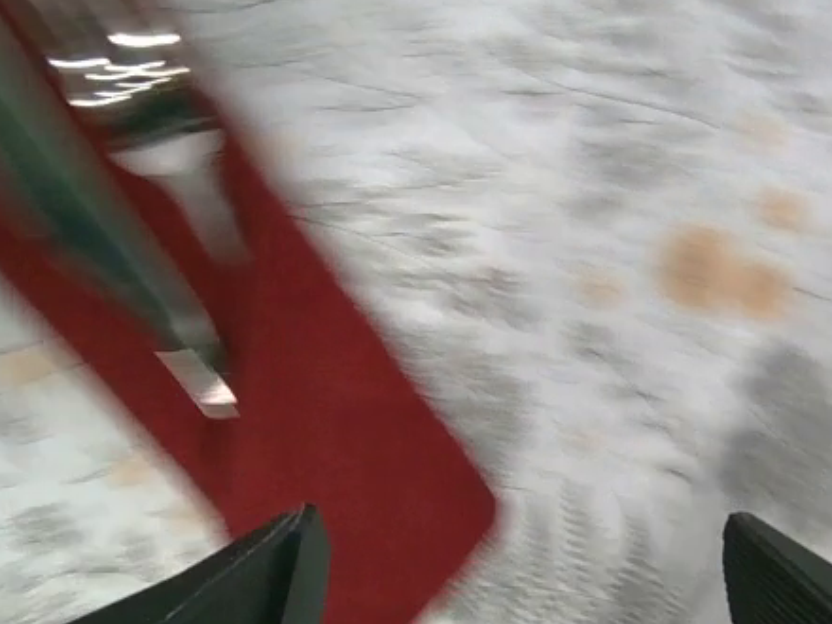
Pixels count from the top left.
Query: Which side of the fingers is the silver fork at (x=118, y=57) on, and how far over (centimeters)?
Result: For the silver fork at (x=118, y=57): 12.3cm to the left.
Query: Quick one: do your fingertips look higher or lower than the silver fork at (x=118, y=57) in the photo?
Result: In the photo, the fingertips appear lower than the silver fork at (x=118, y=57).
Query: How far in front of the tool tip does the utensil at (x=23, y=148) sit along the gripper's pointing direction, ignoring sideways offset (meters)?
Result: About 0.124m.
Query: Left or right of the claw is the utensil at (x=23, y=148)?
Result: Left!
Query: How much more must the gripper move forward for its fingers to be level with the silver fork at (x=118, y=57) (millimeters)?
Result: Around 157mm to go.
